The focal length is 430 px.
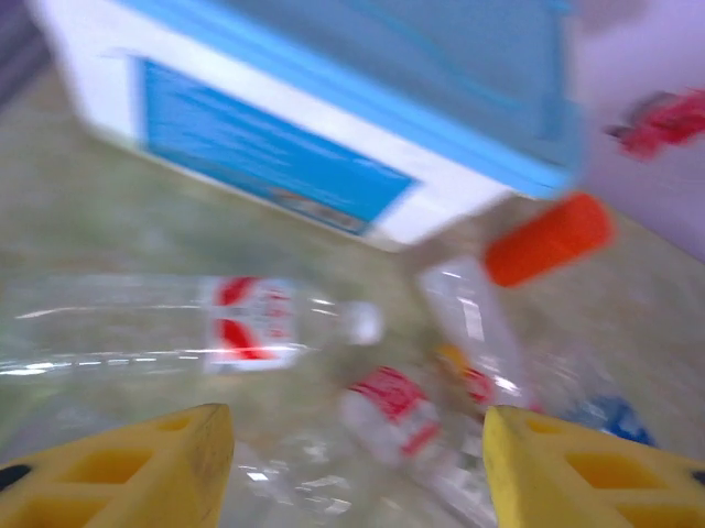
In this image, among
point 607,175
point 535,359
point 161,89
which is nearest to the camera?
point 161,89

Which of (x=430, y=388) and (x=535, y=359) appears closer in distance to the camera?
(x=430, y=388)

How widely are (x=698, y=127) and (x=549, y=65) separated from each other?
320 millimetres

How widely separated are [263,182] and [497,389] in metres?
0.243

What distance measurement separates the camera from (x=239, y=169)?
12.62 inches

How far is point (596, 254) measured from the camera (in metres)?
0.519

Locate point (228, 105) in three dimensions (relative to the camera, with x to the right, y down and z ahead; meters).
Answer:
(-0.074, -0.095, 0.257)

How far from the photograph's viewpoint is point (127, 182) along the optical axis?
32.4 centimetres

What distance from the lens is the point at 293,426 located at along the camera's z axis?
30.8 centimetres

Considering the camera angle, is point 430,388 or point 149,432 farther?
point 430,388

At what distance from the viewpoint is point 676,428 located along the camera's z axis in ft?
1.528

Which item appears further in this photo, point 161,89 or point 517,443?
point 161,89

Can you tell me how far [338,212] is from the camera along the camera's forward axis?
1.135 feet

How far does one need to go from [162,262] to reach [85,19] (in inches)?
6.12

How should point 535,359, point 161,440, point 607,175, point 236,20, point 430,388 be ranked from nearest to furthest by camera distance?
point 161,440
point 236,20
point 430,388
point 535,359
point 607,175

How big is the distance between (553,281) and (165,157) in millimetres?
402

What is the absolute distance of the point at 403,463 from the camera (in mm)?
297

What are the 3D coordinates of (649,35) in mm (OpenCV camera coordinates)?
(285, -219, 412)

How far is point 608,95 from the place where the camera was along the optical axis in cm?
47.0

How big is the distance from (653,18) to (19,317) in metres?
0.569

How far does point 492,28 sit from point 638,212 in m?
0.454

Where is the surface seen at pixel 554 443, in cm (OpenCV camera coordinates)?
(3.3, 3.0, 7.1)

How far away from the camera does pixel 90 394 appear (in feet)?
0.877
